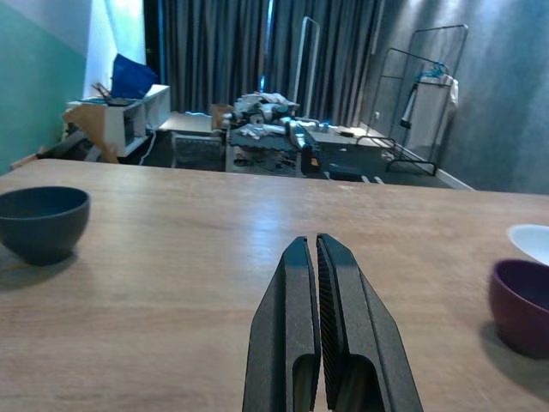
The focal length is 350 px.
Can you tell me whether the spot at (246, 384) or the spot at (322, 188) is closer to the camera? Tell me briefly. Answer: the spot at (246, 384)
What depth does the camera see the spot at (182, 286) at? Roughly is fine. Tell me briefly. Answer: Somewhere near 36 centimeters.
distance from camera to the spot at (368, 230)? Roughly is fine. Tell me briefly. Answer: Estimated at 54 centimeters.
